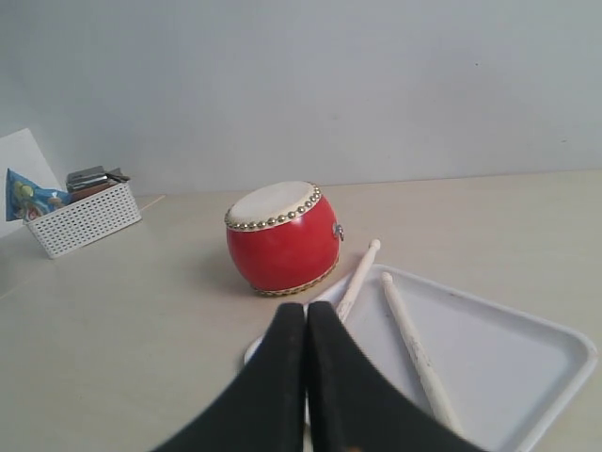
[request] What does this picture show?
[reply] A dark gripper reaches over a table holding a red drum, a white tray with two pale sticks, and a white basket of items.
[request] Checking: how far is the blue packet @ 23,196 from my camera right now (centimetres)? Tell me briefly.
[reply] 95 cm or so.
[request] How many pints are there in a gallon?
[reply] Eight pints
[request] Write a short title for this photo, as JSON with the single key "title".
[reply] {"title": "Red Drum and Two Sticks on a Table"}
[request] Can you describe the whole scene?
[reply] A red drum with a pale top and gold-coloured studs sits on a light beige table in front of a plain pale wall. Nearer the camera is a white tray with two pale wooden sticks, partly hidden by a dark gripper. At the left is a white perforated basket holding a blue packet and some darker items.
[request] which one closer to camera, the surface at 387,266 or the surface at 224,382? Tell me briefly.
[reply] Going with the surface at 224,382.
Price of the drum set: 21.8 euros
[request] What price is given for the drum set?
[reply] The drum set is priced at 21.8 euros.
